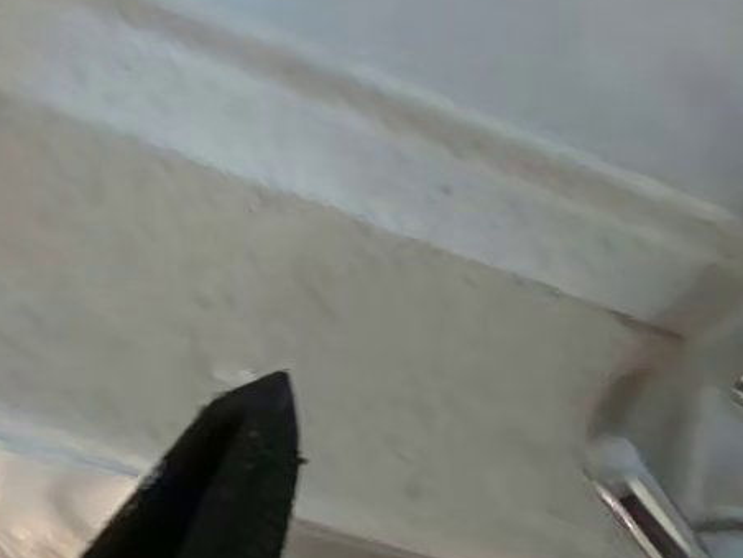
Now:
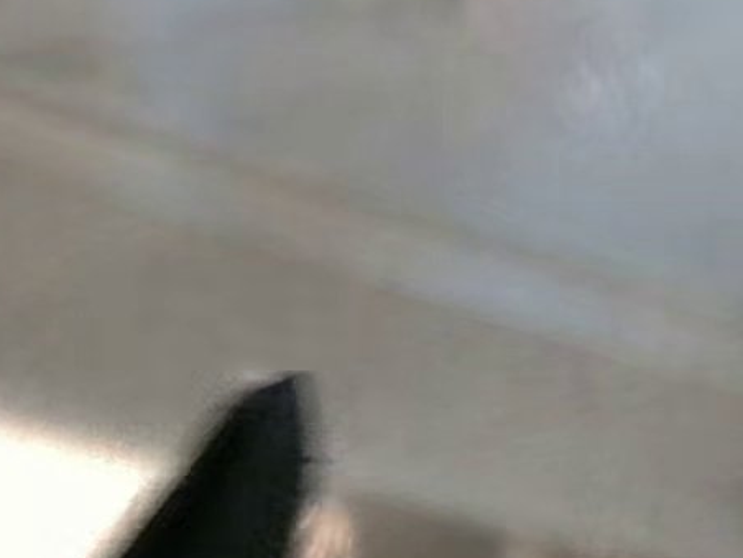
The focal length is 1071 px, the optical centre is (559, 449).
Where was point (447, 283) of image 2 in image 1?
[93, 111]
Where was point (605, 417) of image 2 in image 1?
[346, 338]
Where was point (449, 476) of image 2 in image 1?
[68, 414]
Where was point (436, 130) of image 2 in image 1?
out of view
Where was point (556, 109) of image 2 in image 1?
out of view
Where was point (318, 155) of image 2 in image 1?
out of view
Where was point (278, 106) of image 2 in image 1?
out of view
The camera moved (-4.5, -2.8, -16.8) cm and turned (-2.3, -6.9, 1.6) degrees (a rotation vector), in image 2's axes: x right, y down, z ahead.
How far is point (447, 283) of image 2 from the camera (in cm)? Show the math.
Same point in image 1: (93, 111)
Lens distortion: small
Without the rotation = (93, 111) rotated by (2.3, 6.9, -1.6) degrees = (225, 90)
Disparity in x = 225 - 447 = -222 px
Pixels from centre = 225 - 559 = -334 px
Depth = (focal length × move right - pixels from centre × move ahead) / disparity = (1071 × (-4.5) - (-334) × (-16.8)) / (-222) = (-4819.5 - 5611.2) / (-222) = -10430.7 / (-222) = 47.0 cm
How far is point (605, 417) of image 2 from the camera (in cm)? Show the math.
Same point in image 1: (346, 338)
Lens distortion: small
Without the rotation = (346, 338) rotated by (2.3, 6.9, -1.6) degrees = (473, 301)
Disparity in x = 473 - 605 = -132 px
Pixels from centre = 473 - 559 = -86 px
Depth = (focal length × move right - pixels from centre × move ahead) / disparity = (1071 × (-4.5) - (-86) × (-16.8)) / (-132) = (-4819.5 - 1444.8) / (-132) = -6264.3 / (-132) = 47.5 cm
